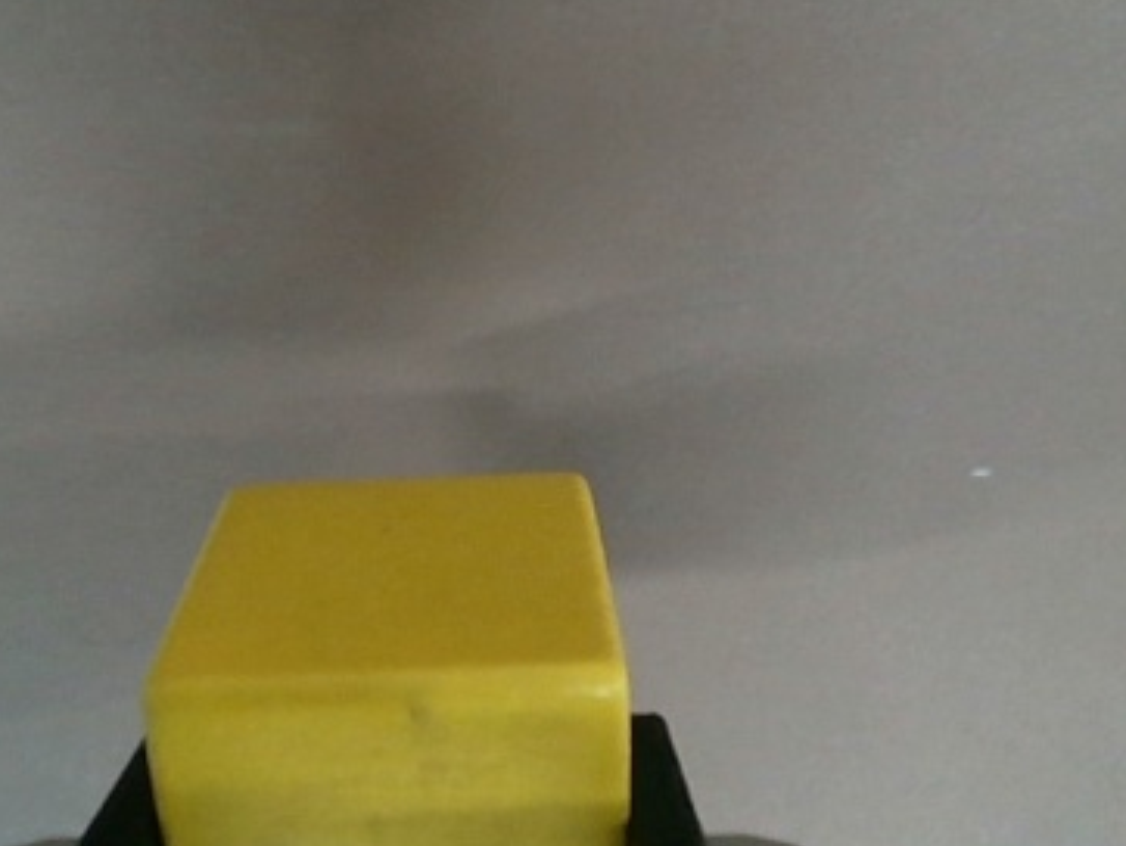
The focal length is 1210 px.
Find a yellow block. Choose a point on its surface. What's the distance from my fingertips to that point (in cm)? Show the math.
Where the fingertips would meet: at (410, 769), depth ≈ 16.4 cm
Yellow block: at (390, 685), depth ≈ 12.4 cm
Forward = object depth - fingertip depth = 12.4 - 16.4 = -4.0 cm
Right of the fingertips ≈ 0.1 cm
Down from the fingertips ≈ -2.3 cm
Total distance = √(forward² + right² + down²) = √((-4.0)² + 0.1² + (-2.3)²) = 4.6 cm
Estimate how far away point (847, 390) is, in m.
0.192
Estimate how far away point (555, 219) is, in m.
0.179
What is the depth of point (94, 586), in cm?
21.4
